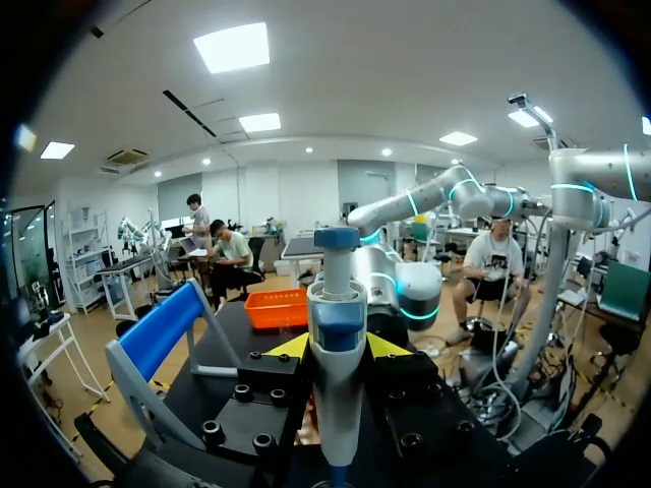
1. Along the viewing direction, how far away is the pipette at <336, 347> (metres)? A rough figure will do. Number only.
0.08
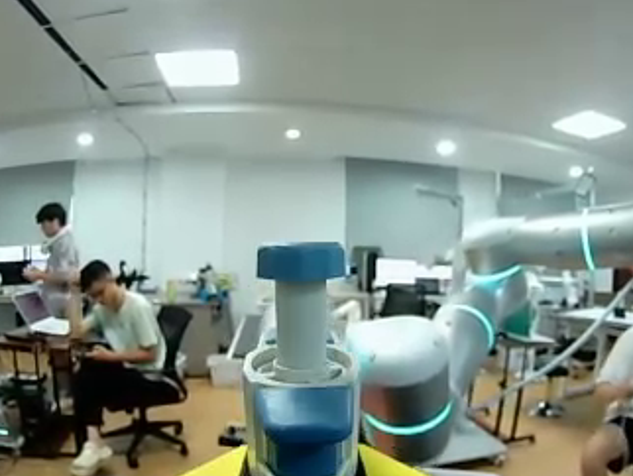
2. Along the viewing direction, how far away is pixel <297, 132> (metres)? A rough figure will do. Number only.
4.54
